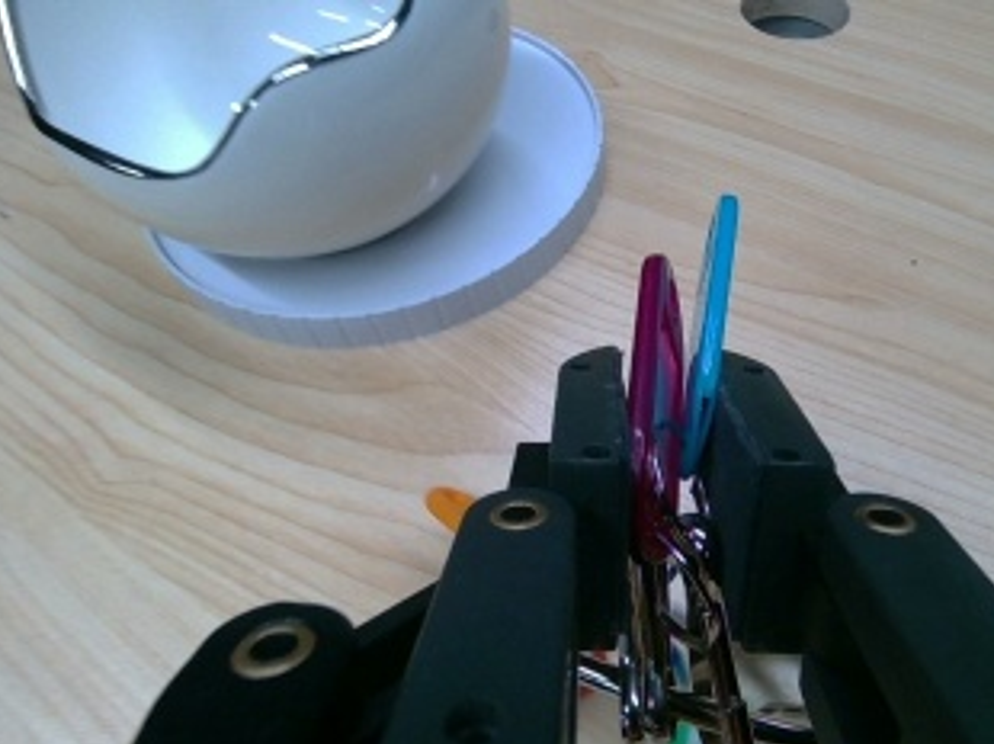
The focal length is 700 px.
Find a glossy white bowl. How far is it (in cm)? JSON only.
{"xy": [274, 120], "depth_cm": 15.7}
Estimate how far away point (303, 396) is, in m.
0.21
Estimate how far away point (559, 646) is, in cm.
5.5
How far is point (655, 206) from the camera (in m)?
0.26
